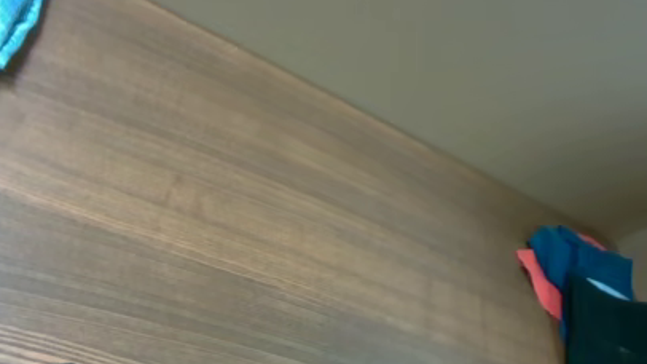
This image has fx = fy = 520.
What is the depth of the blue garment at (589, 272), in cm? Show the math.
Physical span ~ 20.8 cm
Opposite edges: (530, 242), (632, 294)
Span in pixels = sqrt((632 - 530)**2 + (294 - 242)**2) = 114 px
Distance = focal length * physical span / span in pixels = 520 * 20.8 / 114 = 94.9 cm
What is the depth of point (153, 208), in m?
0.556
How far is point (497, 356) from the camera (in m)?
0.733
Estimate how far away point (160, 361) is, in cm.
47.6
